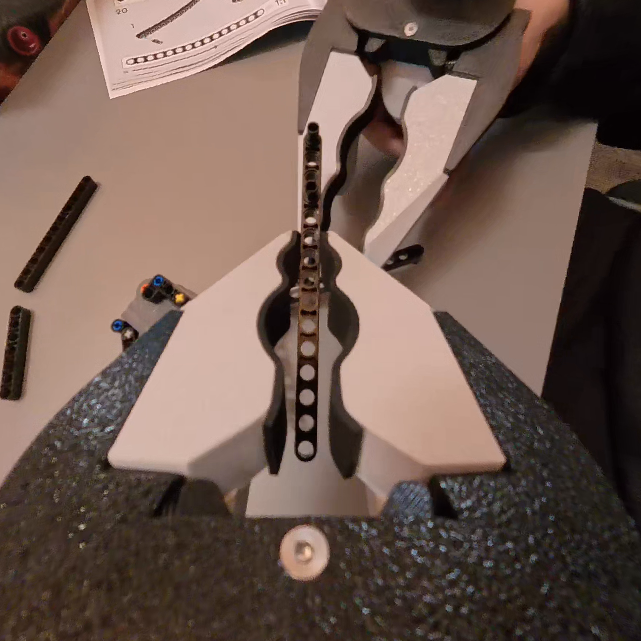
pixel (302,409) camera distance ... 14 centimetres
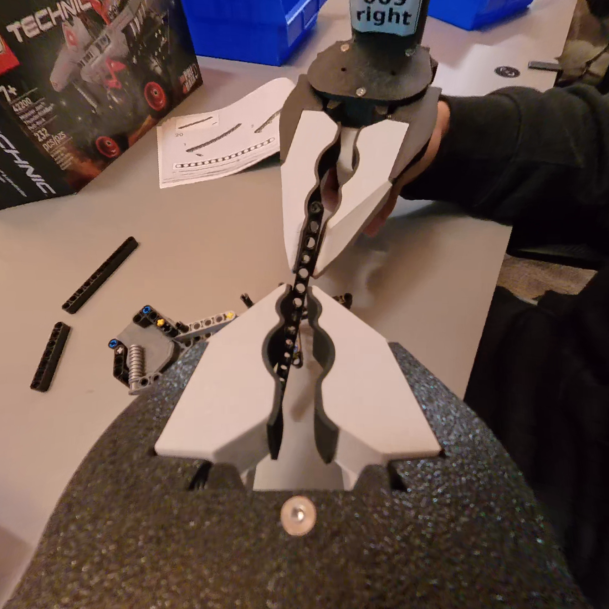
pixel (346,122) camera distance ... 19 centimetres
